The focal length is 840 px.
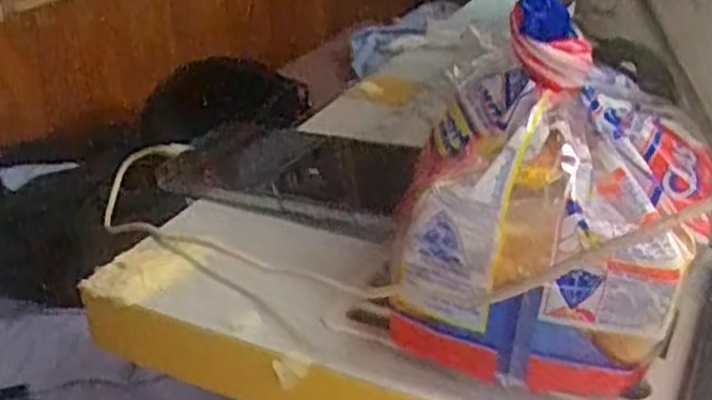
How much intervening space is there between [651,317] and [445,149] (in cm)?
10.8

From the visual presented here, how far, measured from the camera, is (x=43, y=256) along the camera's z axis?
0.687m

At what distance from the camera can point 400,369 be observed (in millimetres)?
347

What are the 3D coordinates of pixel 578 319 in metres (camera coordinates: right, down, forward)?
(0.081, 0.043, 0.306)

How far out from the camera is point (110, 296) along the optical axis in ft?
1.290

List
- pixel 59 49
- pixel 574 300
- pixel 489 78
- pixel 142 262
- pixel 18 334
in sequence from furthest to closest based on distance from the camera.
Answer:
pixel 59 49
pixel 18 334
pixel 142 262
pixel 489 78
pixel 574 300

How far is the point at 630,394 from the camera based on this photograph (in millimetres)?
321

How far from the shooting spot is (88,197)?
2.215 ft

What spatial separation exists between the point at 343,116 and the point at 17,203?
0.313 metres

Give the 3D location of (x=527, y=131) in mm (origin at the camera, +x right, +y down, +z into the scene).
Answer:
(62, -25, 306)

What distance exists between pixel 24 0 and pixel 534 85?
28.74 inches

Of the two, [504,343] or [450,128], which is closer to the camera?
[504,343]

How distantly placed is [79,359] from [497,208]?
18.01 inches

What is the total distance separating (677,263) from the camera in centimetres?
29.0

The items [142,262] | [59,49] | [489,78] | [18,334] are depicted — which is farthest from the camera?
[59,49]

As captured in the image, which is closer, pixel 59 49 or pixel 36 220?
pixel 36 220

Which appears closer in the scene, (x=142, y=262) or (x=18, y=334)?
(x=142, y=262)

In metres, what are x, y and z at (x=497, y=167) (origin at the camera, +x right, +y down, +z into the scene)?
(0.051, -0.012, 0.303)

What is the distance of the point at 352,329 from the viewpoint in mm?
363

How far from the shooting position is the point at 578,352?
314mm

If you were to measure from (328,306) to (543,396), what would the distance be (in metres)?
0.097

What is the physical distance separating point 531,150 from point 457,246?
0.147 ft

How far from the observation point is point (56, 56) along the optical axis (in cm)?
93.2
